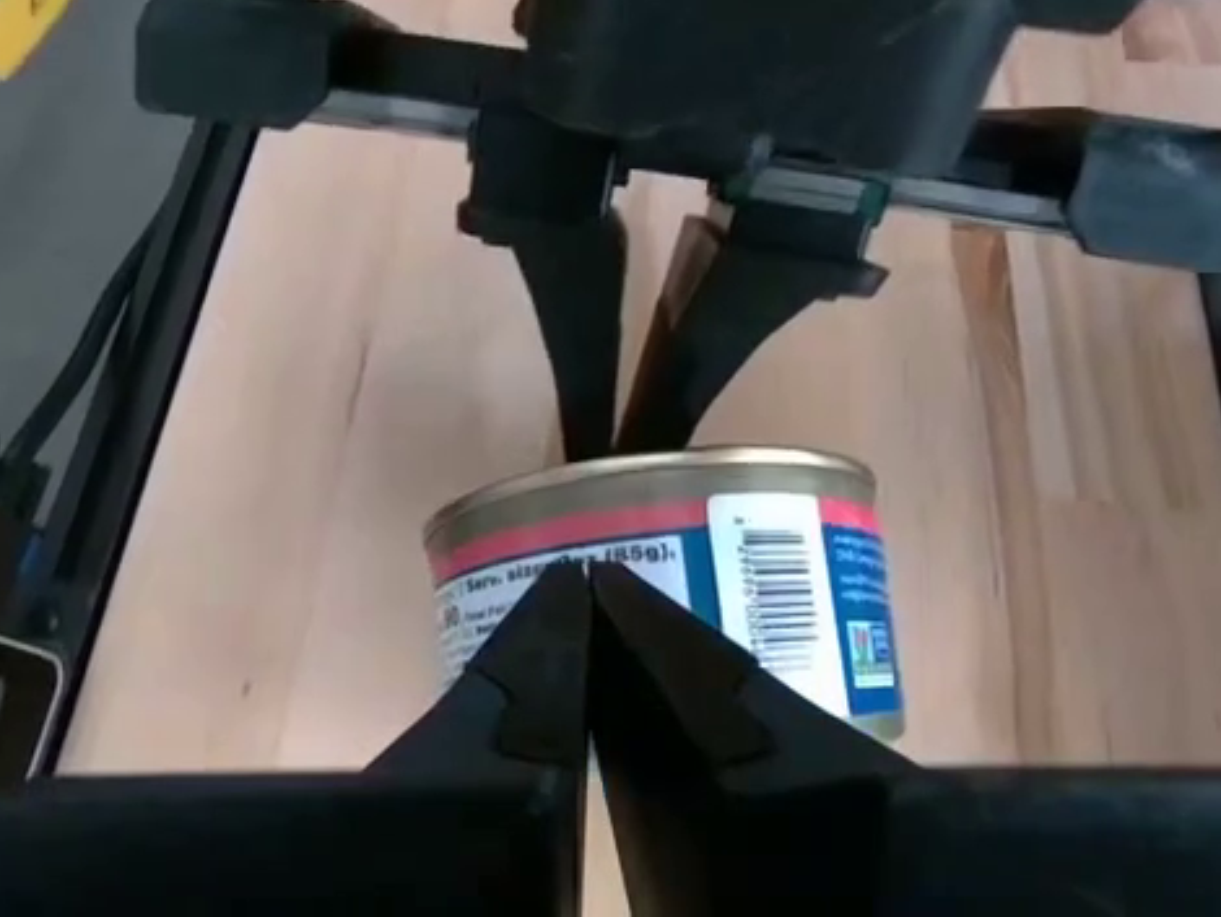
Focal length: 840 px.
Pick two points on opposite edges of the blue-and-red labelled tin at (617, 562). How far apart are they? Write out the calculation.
Actual size ≈ 7.6 cm
Edges: (426, 535), (889, 601)
Apparent size = √((889 − 426)² + (601 − 535)²) = 468 px
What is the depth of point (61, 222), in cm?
130.5
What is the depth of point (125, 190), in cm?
132.6
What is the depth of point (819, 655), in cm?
12.1
